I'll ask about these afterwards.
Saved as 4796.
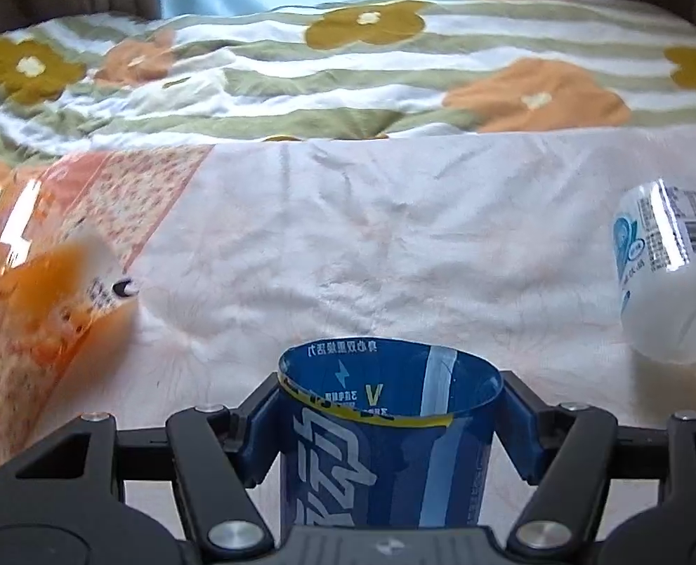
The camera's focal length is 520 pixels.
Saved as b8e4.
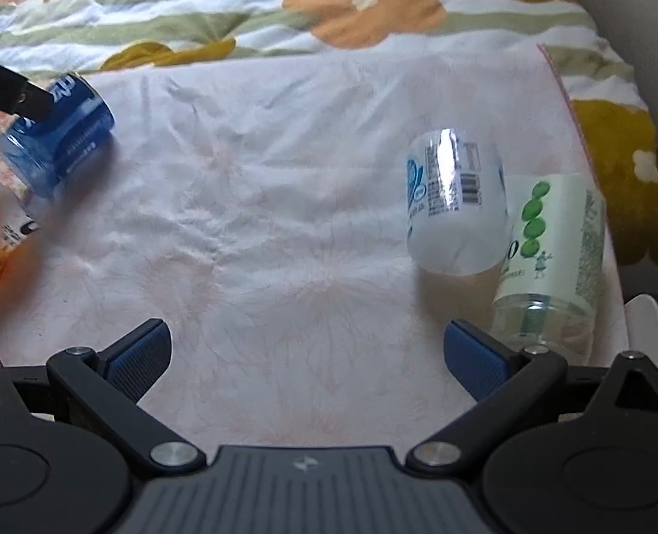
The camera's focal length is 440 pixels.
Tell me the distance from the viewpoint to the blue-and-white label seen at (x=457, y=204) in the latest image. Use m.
0.233 m.
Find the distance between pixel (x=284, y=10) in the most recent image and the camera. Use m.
Close to 0.687 m.
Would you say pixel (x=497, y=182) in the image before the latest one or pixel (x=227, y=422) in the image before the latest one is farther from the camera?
My answer is pixel (x=497, y=182) in the image before the latest one.
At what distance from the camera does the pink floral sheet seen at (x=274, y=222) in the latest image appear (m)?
That's 0.296 m.
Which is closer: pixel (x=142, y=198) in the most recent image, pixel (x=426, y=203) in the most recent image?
Pixel (x=426, y=203) in the most recent image is closest.
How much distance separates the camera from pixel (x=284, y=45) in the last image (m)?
About 0.633 m.
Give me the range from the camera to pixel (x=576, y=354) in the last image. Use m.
0.215 m, roughly.
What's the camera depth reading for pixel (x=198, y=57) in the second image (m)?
Its depth is about 0.620 m.
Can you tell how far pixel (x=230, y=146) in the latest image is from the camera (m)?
Its depth is about 0.323 m.
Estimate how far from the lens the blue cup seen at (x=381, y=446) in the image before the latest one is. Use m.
It's 0.104 m away.
